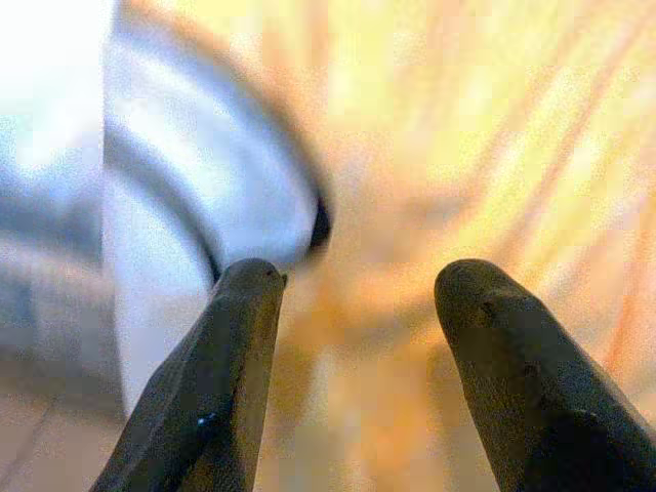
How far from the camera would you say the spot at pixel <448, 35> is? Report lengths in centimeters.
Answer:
13.3 centimeters.
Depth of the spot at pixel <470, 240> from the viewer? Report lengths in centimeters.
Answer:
12.0 centimeters.
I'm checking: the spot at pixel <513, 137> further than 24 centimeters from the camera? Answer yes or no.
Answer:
No.
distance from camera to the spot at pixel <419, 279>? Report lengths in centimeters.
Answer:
12.4 centimeters.
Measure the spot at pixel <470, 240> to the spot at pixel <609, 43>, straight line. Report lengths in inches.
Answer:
3.1 inches.
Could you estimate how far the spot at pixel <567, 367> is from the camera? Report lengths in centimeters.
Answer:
6.2 centimeters.
